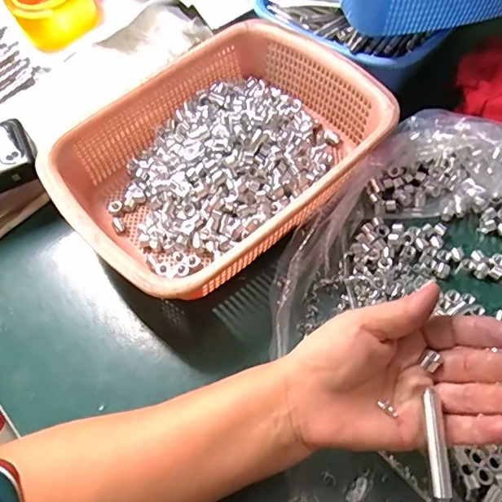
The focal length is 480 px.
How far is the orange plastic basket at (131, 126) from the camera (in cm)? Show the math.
Endpoints: (94, 250), (340, 54)
Actual span: about 29.9 cm
Span in pixels = sqrt((340 - 94)^2 + (250 - 54)^2) = 315 px
Distance from the camera = focal length * actual span / span in pixels = 480 * 29.9 / 315 = 45.6 cm
